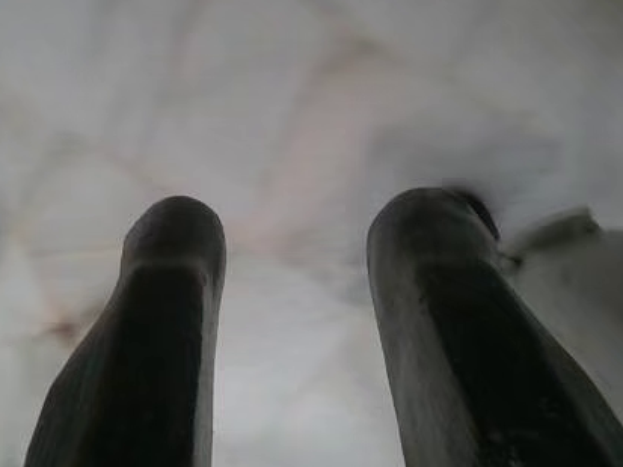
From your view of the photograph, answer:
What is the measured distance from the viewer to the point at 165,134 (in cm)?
64.4

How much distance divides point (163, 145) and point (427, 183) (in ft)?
0.891

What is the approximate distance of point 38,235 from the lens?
0.705m

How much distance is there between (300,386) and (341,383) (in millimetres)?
43

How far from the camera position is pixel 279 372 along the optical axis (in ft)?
2.181

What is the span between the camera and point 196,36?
2.046 ft

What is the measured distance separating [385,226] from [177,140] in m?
0.563

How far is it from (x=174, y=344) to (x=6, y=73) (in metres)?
0.744

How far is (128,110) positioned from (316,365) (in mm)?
334

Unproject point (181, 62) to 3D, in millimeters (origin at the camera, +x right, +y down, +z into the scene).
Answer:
(-134, -177, 630)

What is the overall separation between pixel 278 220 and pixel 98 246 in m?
0.211

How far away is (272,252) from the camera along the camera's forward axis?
644 mm

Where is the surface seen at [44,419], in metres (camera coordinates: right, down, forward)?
(-0.032, 0.023, 0.074)

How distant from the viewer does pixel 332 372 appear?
2.149ft

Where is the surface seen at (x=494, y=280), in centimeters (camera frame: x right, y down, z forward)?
(2.2, 0.6, 8.0)

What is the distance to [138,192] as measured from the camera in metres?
0.660

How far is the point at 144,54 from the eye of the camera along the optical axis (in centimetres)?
64.2

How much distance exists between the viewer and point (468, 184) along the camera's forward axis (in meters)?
0.603
